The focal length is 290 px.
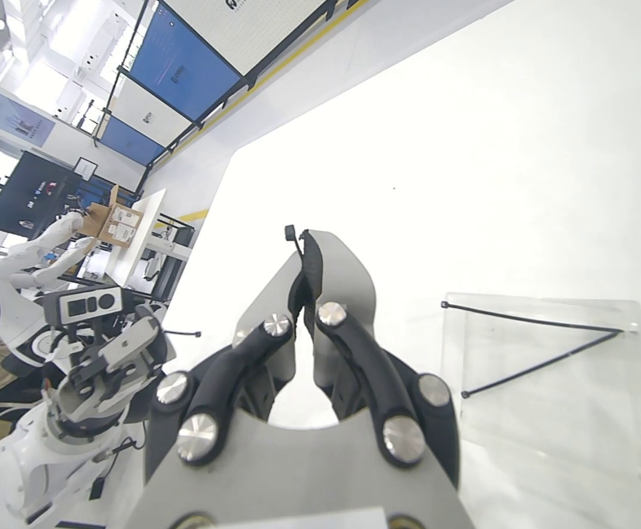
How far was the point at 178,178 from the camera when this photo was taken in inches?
135.57

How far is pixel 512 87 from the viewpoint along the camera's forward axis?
265 mm

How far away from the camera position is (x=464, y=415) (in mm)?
208

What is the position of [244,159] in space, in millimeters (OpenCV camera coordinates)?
(-185, -265, 652)

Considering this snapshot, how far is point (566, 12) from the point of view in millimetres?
251

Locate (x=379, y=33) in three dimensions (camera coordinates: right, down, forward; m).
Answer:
(0.355, -1.374, 1.537)

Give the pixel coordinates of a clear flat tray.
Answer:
(544, 431)

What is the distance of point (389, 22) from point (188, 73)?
235.4 centimetres

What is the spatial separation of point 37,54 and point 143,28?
10.293ft

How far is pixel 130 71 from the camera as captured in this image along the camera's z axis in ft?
9.519

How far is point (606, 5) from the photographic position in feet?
0.752

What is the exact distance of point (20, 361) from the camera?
4.361ft

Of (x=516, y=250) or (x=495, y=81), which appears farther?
(x=495, y=81)

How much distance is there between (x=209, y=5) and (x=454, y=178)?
2.932 meters

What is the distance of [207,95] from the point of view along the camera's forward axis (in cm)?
302.4

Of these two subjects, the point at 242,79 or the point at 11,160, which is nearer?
the point at 242,79

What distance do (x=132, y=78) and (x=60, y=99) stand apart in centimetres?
232.0

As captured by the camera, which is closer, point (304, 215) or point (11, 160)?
point (304, 215)
